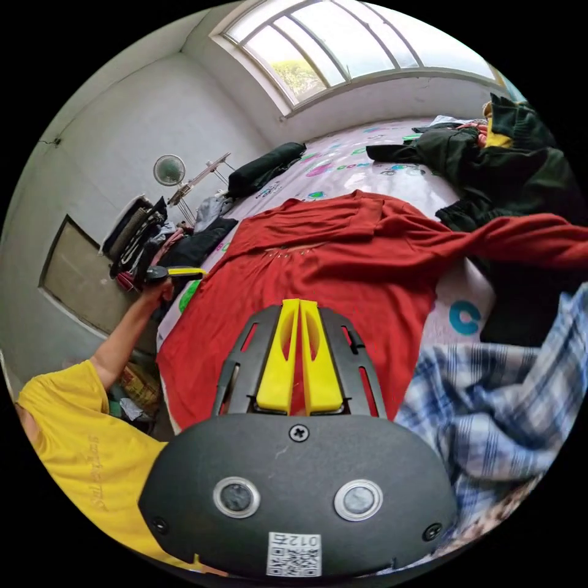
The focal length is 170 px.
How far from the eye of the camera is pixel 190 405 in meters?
0.277

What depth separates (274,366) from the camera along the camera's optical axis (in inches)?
2.86

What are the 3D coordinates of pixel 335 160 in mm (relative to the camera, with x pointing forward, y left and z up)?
(700, -210, 716)

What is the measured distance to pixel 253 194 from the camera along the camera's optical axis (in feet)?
3.434

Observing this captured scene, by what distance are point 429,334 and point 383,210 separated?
272 millimetres

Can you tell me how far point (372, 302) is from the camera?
23.8 cm

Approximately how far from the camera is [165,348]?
1.511ft

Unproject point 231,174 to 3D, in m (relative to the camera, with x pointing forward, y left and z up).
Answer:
(1.035, 0.478, 0.942)

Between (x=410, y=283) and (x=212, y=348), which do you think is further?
(x=212, y=348)

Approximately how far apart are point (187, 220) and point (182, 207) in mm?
156

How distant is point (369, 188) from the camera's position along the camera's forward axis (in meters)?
0.411

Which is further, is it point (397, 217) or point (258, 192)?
point (258, 192)

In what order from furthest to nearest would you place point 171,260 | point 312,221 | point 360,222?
point 171,260, point 312,221, point 360,222

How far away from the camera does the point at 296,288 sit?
32.3 centimetres

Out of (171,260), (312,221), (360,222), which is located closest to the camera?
(360,222)

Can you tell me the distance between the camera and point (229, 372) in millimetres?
69

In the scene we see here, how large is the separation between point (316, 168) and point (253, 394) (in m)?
1.018

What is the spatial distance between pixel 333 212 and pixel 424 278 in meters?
0.292

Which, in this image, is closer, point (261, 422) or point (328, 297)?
point (261, 422)

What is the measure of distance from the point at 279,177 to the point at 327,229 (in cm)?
93.8

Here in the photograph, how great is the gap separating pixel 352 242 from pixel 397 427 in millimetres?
329

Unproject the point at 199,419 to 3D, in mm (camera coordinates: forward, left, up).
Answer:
(253, 184, -228)

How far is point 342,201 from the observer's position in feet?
1.388
